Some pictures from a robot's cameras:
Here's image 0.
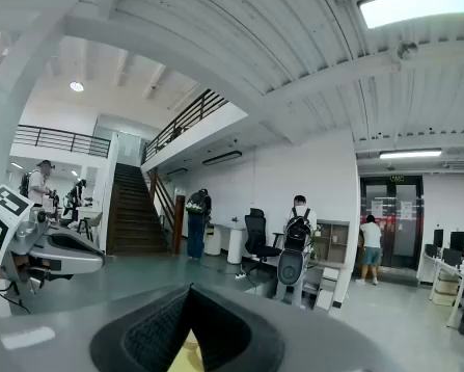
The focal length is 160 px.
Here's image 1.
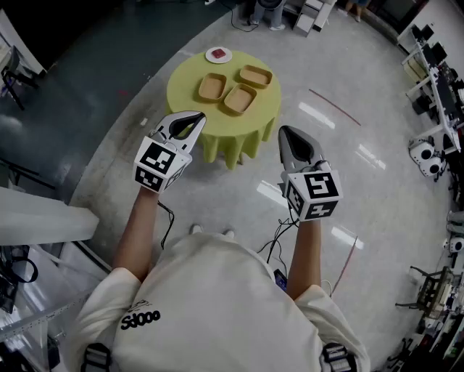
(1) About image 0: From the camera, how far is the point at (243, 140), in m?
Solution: 3.38 metres
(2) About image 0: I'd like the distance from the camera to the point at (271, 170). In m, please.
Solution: 3.24 metres
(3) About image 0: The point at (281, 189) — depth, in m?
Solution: 3.01 metres
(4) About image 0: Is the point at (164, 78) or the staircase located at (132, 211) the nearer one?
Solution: the staircase located at (132, 211)
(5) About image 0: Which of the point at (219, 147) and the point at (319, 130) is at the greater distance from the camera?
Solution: the point at (219, 147)
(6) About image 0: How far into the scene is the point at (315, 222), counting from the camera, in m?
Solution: 2.04 metres
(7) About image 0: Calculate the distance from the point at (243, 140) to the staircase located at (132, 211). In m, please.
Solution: 3.09 metres
